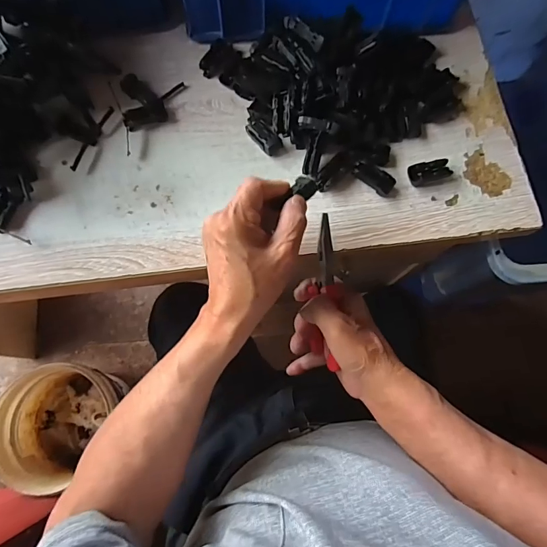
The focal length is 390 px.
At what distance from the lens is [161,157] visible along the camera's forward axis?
440mm

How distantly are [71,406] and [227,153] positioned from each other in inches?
34.47

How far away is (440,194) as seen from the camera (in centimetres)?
43.0

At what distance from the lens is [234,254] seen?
1.028 feet

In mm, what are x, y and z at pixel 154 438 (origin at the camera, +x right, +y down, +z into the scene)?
(-100, 138, 329)

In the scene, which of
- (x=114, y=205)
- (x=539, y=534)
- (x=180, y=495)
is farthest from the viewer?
(x=180, y=495)

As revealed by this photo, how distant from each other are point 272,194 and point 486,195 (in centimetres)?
25.3

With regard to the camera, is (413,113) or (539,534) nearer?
(539,534)

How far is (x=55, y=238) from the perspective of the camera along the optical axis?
0.408 meters

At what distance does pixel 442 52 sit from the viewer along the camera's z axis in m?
0.482

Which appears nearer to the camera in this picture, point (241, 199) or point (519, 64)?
point (241, 199)

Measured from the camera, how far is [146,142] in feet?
1.451

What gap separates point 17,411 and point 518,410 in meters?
1.363

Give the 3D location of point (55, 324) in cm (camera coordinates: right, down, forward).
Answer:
(-62.3, 14.5, 112.1)

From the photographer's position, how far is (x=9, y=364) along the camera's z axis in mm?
1078

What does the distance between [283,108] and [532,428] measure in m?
1.219

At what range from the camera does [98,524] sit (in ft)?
0.964

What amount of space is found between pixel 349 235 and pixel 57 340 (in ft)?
3.317

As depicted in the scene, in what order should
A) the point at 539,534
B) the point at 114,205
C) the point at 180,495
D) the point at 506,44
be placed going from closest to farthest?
the point at 539,534
the point at 114,205
the point at 180,495
the point at 506,44

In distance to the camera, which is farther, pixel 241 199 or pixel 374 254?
pixel 374 254

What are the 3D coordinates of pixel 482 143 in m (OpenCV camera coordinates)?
(0.239, -0.148, 0.448)

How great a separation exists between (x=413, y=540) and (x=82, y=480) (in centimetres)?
25.8

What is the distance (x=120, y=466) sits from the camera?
0.318 meters
